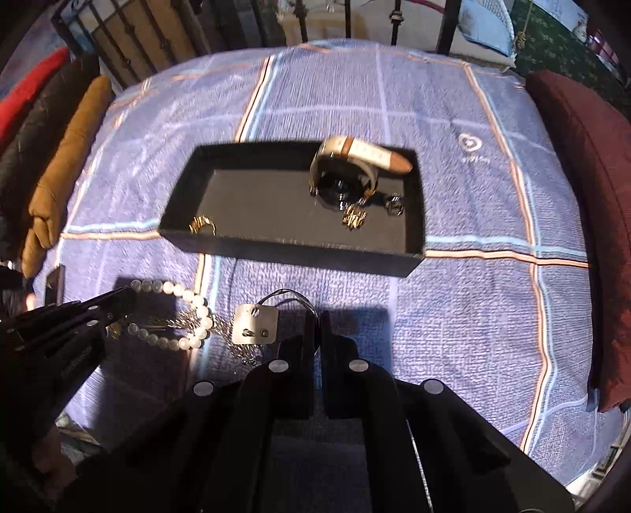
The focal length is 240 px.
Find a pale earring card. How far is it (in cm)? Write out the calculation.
Position in the image: (254, 324)
Edge pixels: (253, 345), (257, 303)
Apparent size = sqrt((257 - 253)^2 + (345 - 303)^2) = 42 px
Physical size ≈ 3.2 cm
Depth = focal length * physical size / apparent size = 240 * 3.2 / 42 = 18.3 cm
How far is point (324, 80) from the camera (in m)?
0.263
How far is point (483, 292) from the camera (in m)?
0.162
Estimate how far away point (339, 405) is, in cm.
6.9
